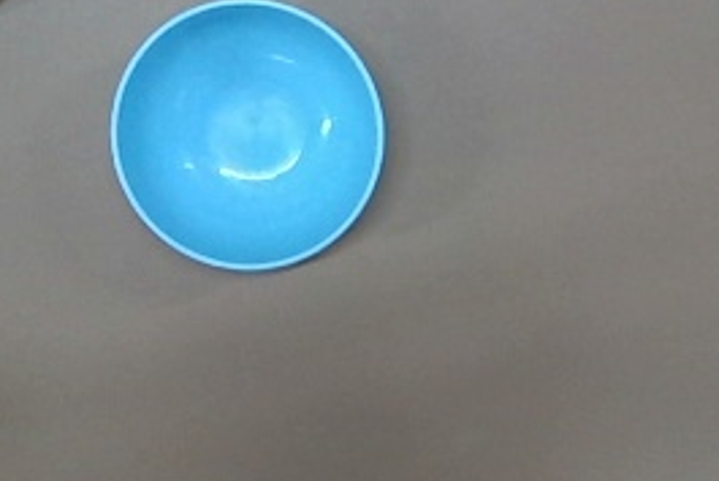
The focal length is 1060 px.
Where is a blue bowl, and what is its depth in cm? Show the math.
Position in the image: (245, 120)
Endpoints: (112, 134), (383, 134)
Size in the image = 383 - 112 = 271 px
Real size ≈ 13.6 cm
Distance from the camera = focal length × real size / size in the image = 1060 × 13.6 / 271 = 53.2 cm
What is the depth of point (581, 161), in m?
0.585
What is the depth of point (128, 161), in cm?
52.9
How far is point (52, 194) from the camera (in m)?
0.574
